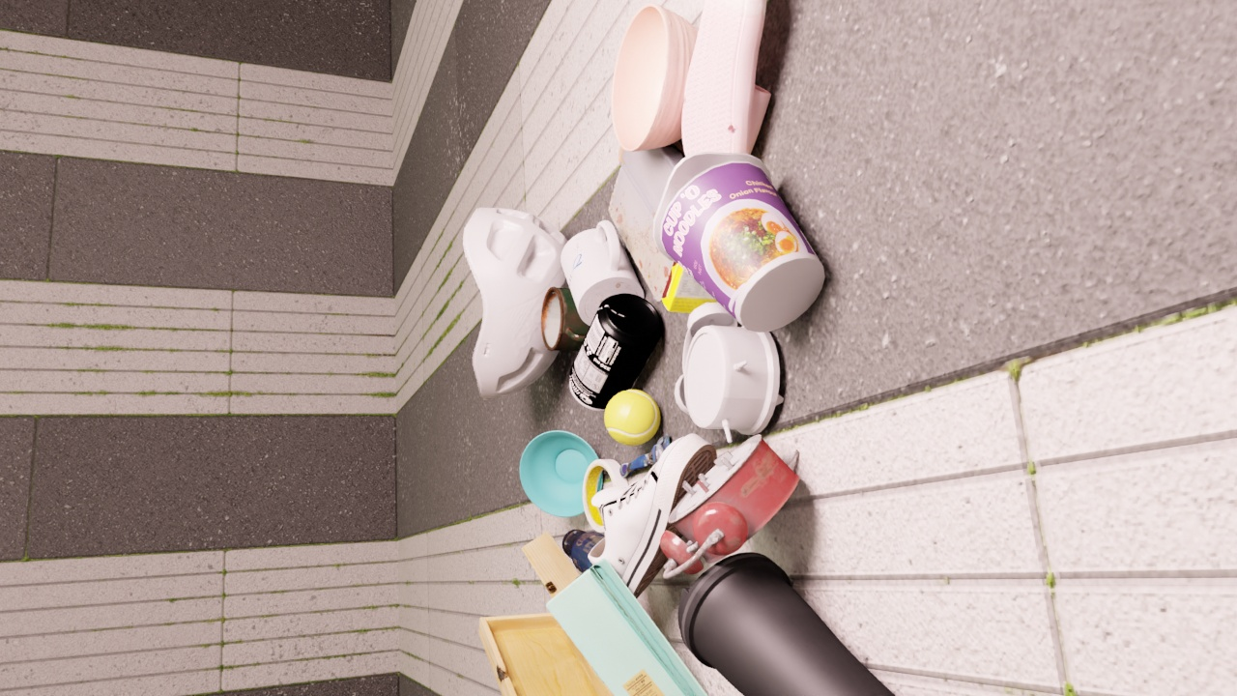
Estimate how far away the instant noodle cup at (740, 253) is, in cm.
76.4
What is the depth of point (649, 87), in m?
0.91
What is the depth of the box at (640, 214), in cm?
103.1
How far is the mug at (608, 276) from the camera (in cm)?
109.7
